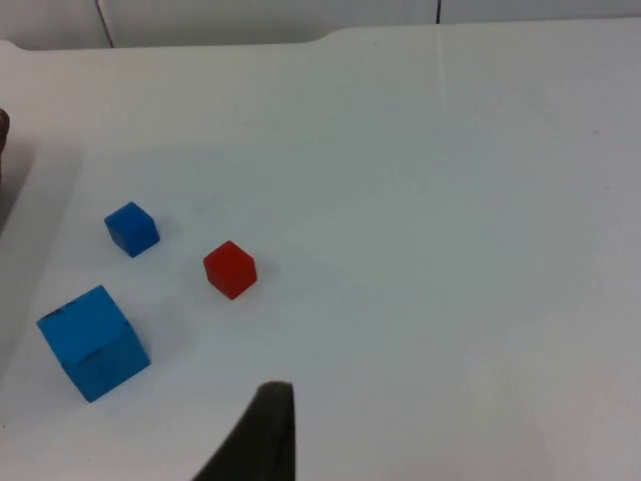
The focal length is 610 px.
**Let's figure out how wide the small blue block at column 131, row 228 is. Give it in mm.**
It's about 39 mm across.

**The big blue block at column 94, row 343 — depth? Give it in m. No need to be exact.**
Looks like 0.41 m.

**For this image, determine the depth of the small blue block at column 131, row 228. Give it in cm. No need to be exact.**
About 50 cm from the camera.

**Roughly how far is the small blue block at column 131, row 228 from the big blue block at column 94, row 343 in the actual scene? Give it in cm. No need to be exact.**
approx 12 cm

